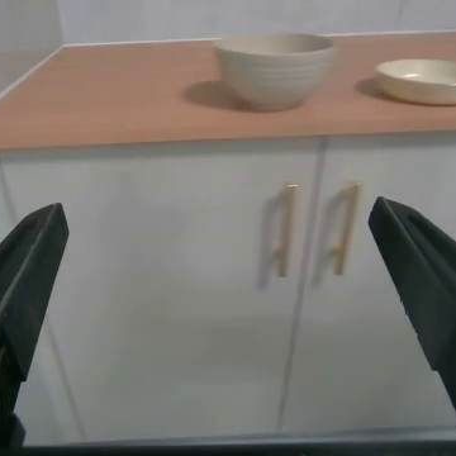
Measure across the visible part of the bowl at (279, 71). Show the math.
Physical size ≈ 12.1 cm
Opposite edges: (221, 74), (327, 69)
Size in pixels = √((327 - 221)² + (74 - 69)²) = 106 px
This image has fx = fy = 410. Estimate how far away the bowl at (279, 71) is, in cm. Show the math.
Distance = focal length · physical size / size in pixels = 410 · 12.1 / 106 = 46.8 cm
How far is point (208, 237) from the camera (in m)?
0.571
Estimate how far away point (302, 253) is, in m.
0.596
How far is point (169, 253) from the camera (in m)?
0.585
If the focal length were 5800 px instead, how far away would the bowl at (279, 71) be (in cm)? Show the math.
Distance = focal length · physical size / size in pixels = 5800 · 12.1 / 106 = 662.1 cm
